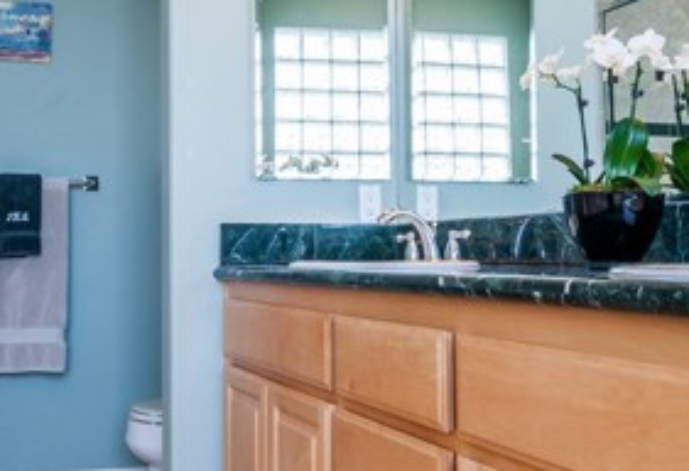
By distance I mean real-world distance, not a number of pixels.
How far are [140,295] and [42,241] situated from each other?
0.44m

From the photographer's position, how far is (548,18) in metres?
2.00

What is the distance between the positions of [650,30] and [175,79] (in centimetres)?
115

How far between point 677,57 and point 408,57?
3.25 ft

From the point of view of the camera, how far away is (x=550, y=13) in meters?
2.00

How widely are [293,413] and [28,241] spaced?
5.00 ft

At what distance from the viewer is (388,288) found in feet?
4.62

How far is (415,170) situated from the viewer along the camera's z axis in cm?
250

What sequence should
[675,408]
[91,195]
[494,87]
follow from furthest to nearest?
1. [91,195]
2. [494,87]
3. [675,408]

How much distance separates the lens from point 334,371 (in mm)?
1606

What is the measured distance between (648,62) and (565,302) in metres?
0.85

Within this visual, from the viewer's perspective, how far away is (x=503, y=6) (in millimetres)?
2181

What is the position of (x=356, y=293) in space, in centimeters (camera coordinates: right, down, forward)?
(2, 10, 153)

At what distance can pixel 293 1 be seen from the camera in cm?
239

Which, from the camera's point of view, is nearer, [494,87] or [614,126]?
[614,126]

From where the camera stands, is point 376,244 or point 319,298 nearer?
point 319,298

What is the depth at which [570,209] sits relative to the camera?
5.32 ft

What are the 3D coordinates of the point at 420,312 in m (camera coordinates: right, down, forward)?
(0.11, 0.12, 1.33)

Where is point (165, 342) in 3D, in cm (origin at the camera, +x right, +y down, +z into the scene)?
(-49, 29, 229)

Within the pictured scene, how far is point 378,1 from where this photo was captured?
98.3 inches

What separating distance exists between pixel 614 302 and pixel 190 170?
1518 millimetres

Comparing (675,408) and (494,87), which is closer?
(675,408)

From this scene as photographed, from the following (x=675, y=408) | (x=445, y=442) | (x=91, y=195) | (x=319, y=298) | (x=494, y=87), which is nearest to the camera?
(x=675, y=408)
